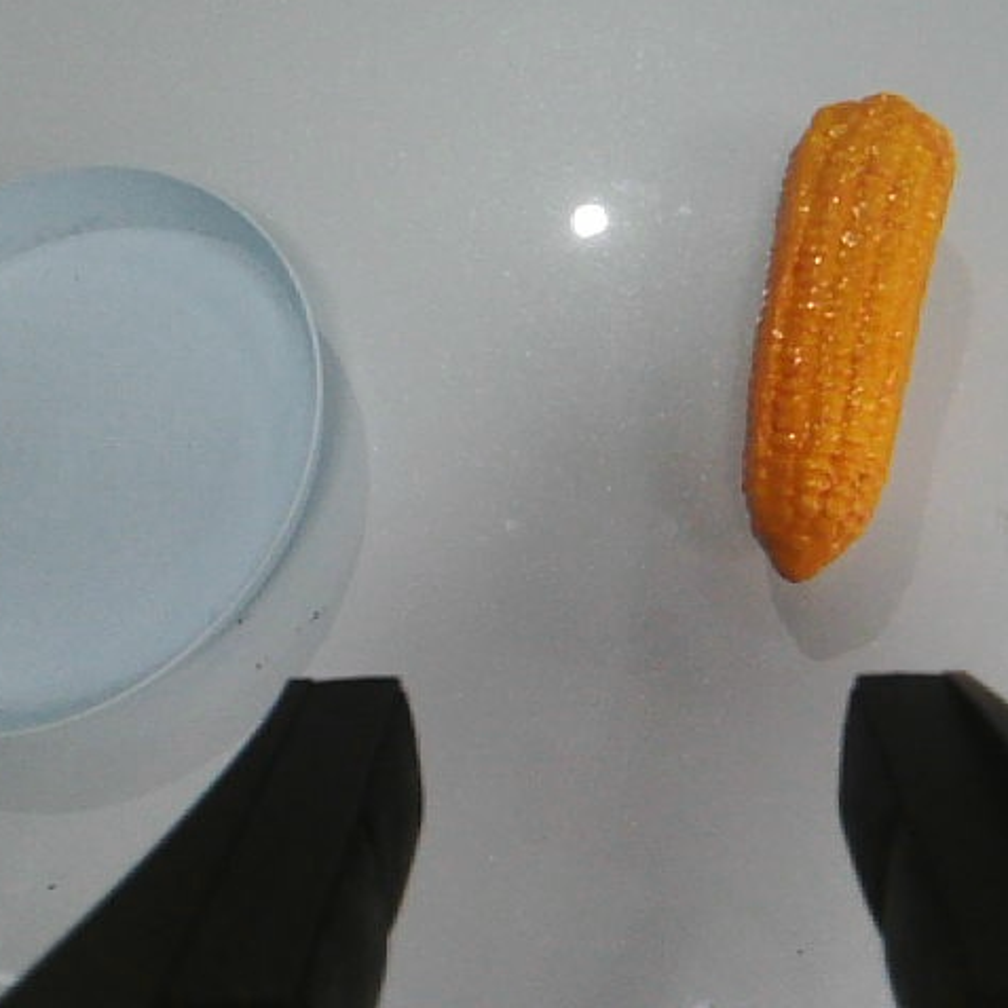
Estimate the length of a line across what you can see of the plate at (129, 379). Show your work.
True size ≈ 17.6 cm
Edge pixels: (128, 170), (128, 689)
Apparent size = 689 - 170 = 519 px
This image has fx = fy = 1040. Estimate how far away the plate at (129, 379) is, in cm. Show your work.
Depth = focal length × true size / apparent size = 1040 × 17.6 / 519 = 35.3 cm
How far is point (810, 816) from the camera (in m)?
0.276
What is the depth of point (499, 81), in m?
0.361
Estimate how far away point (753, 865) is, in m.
0.274
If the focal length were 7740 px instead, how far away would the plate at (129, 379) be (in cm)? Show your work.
Depth = focal length × true size / apparent size = 7740 × 17.6 / 519 = 262.5 cm
